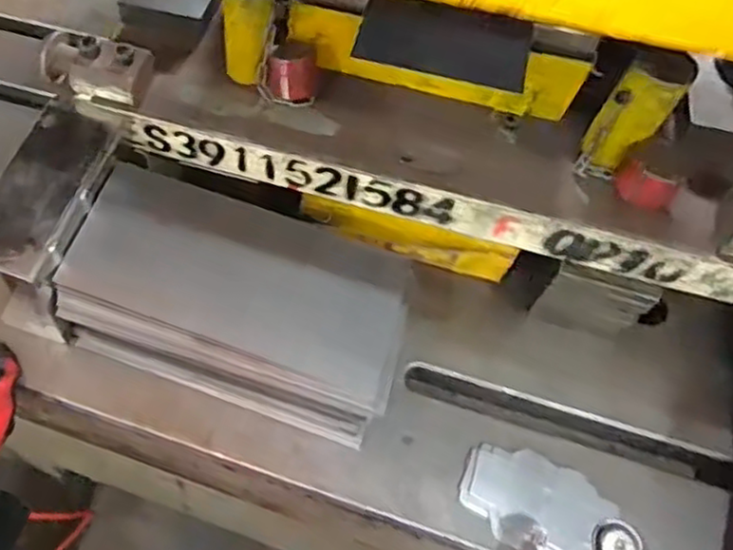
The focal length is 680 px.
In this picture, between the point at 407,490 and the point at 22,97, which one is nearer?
the point at 407,490

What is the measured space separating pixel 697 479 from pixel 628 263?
7.36 inches

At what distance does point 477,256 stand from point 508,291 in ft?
0.17

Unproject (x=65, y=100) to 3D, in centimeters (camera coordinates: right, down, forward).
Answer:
(-27.4, -15.9, 56.5)

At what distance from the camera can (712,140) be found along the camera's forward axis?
0.58 m

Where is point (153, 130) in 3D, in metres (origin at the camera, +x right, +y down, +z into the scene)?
(-0.183, -0.124, 0.549)

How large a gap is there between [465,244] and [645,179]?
0.14 metres

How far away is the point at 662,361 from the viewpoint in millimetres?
650

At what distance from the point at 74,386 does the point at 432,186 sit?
1.135 ft

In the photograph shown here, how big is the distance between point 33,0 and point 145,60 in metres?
0.42

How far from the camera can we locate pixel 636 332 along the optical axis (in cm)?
65.4

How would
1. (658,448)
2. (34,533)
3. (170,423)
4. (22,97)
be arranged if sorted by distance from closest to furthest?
(170,423) → (658,448) → (22,97) → (34,533)

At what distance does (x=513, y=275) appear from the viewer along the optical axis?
648mm

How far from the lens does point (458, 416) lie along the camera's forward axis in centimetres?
58.7

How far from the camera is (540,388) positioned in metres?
0.63

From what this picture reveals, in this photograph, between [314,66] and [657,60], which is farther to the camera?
[314,66]

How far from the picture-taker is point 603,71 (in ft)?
1.85

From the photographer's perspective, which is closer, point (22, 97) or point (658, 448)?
point (658, 448)

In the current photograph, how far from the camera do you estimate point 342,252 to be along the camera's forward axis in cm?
54.6

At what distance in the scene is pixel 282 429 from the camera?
0.56 meters

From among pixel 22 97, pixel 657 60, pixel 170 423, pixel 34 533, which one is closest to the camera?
pixel 657 60

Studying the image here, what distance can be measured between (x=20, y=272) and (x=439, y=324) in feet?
1.21

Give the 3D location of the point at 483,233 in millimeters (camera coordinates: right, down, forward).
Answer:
(89, -36, 570)
